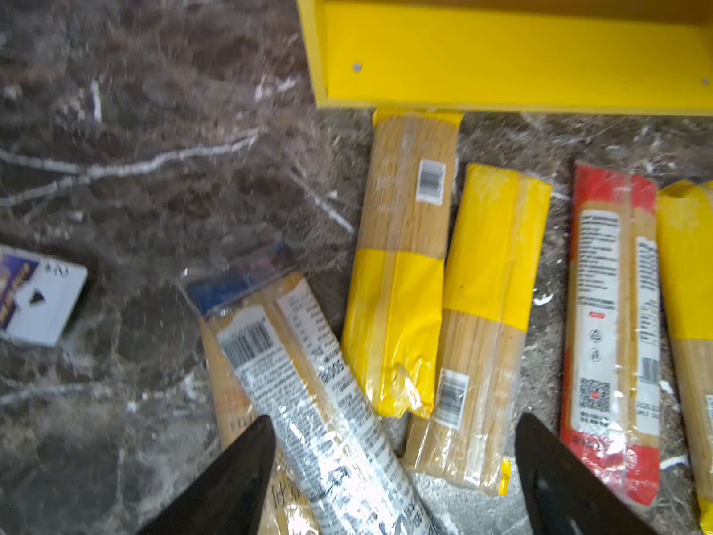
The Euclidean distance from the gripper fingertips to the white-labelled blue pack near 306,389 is 0.13 m.
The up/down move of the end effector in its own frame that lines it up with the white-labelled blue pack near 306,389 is 0.08 m down.
